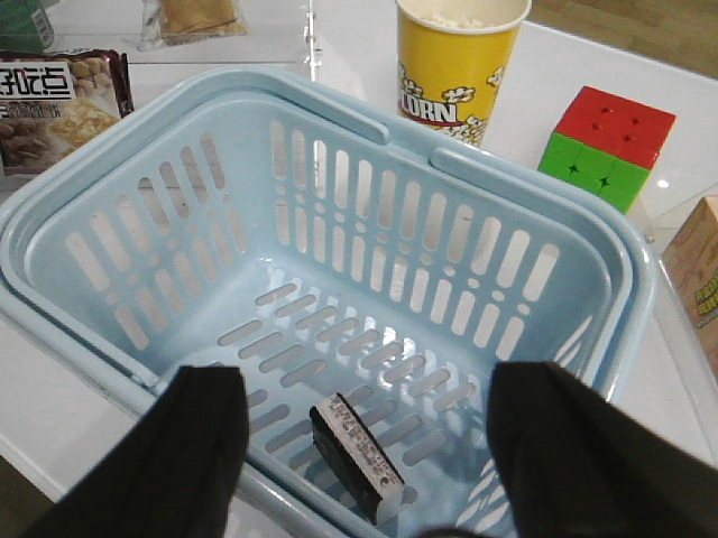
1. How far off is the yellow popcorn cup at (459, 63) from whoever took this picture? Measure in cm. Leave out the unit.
46.1
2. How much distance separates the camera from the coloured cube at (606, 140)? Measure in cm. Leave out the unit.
48.5
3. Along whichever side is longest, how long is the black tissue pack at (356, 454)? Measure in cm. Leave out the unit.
8.5
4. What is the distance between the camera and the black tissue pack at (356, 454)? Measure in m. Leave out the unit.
0.343
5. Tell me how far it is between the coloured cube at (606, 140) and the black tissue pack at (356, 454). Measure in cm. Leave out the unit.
34.3
